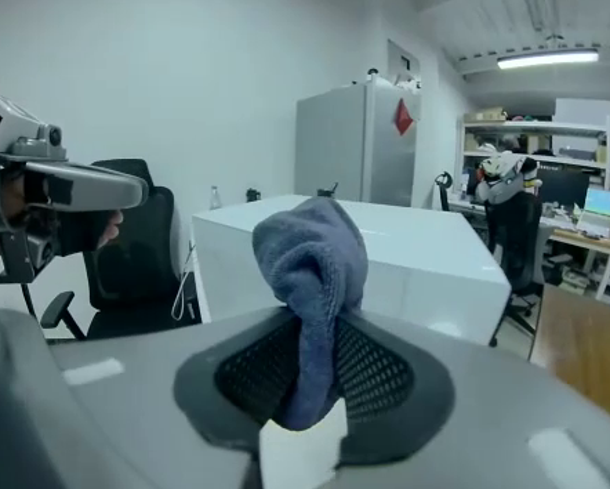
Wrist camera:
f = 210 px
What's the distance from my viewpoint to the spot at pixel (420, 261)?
19.3 cm.
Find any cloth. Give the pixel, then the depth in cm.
(312, 267), 10.1 cm
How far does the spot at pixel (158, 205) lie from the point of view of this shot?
92.9 cm.
